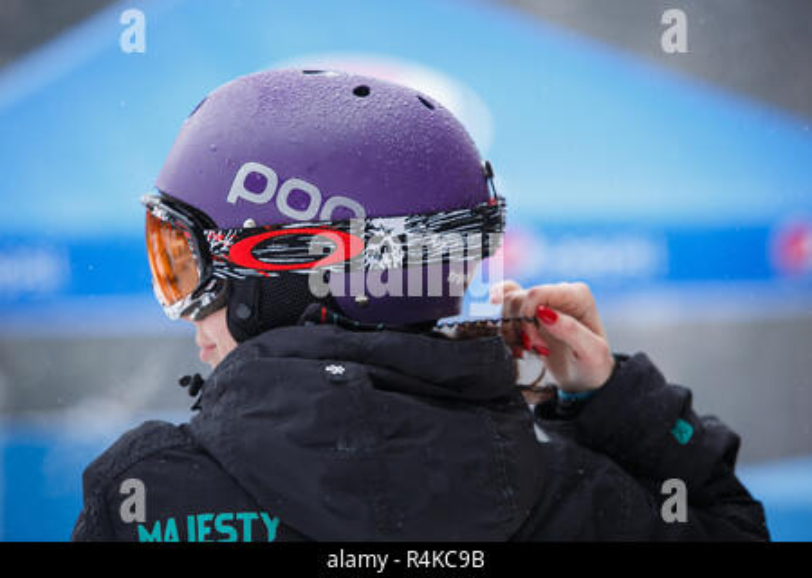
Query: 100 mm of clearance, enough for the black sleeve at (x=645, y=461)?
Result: no
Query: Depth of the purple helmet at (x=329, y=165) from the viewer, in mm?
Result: 930
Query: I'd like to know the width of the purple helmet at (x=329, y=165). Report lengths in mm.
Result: 213
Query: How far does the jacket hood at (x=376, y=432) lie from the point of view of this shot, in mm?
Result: 827
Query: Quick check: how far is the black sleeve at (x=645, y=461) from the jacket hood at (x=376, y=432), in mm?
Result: 311
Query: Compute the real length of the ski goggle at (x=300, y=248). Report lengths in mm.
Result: 292
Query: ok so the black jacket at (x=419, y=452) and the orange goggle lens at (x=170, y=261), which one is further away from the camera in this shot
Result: orange goggle lens
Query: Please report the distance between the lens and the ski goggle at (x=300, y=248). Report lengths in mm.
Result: 935
